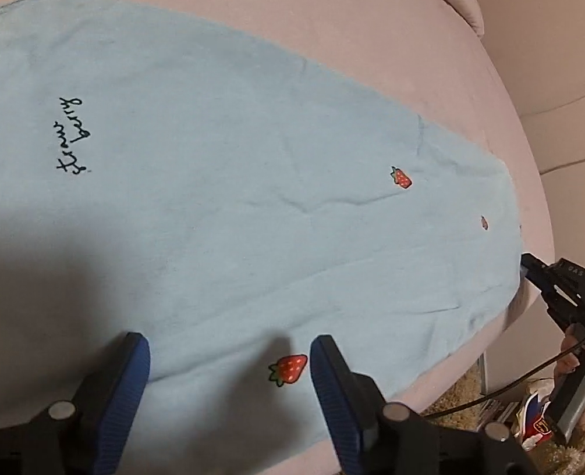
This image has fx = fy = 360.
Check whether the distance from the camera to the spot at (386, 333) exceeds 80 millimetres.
Yes
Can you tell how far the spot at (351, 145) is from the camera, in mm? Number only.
195
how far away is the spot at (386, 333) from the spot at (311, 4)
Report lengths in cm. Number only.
23.9
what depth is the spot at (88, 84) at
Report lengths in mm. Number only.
107
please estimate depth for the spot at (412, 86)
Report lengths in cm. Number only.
29.6
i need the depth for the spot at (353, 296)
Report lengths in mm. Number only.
162
